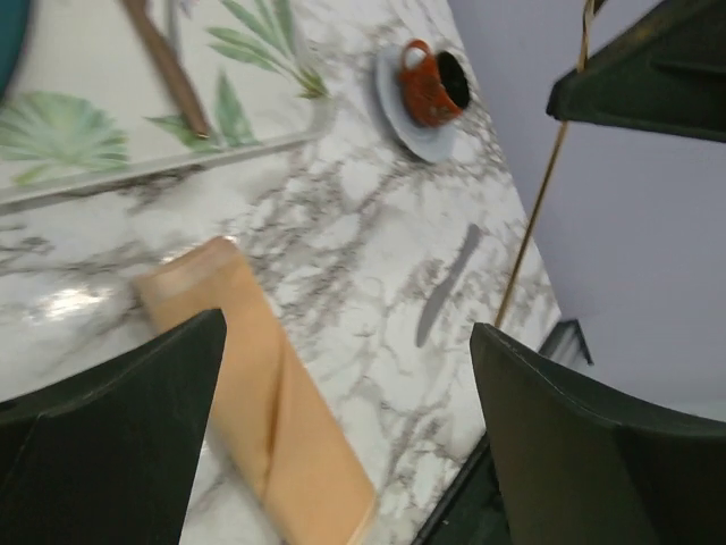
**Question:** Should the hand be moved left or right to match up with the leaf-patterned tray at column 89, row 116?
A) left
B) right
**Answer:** A

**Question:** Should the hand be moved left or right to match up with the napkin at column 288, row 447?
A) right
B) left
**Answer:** B

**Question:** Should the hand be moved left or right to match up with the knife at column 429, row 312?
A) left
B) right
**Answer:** B

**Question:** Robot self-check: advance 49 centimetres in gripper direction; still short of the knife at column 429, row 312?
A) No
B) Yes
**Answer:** A

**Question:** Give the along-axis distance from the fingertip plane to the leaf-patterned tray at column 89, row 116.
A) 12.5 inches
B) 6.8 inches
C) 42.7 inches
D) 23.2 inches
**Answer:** B

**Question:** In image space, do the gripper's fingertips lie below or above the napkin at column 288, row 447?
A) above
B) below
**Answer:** A

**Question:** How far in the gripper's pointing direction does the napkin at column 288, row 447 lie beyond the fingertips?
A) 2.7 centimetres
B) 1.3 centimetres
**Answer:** A

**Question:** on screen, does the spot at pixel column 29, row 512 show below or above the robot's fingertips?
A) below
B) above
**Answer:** A

